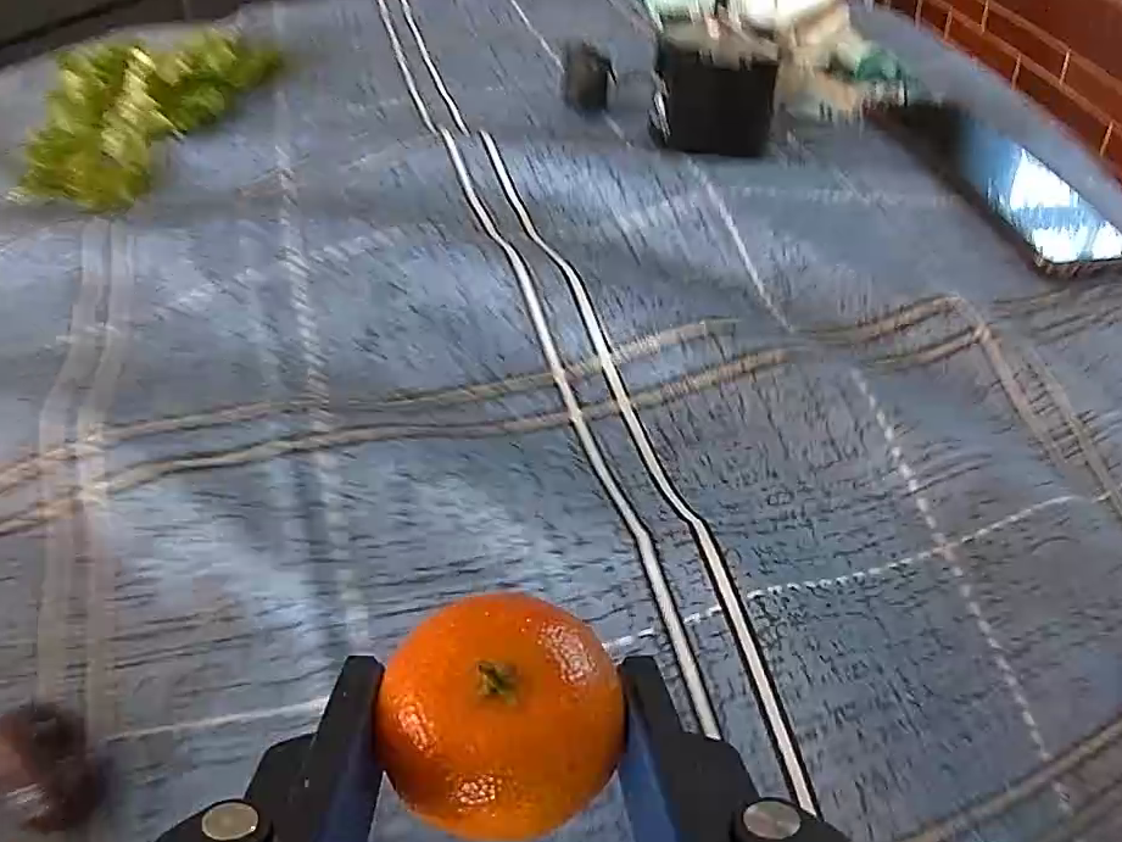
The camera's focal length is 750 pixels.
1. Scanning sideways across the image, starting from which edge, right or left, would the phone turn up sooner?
right
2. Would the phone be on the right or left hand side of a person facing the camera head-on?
left
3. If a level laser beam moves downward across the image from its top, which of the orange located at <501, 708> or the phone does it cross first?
the phone
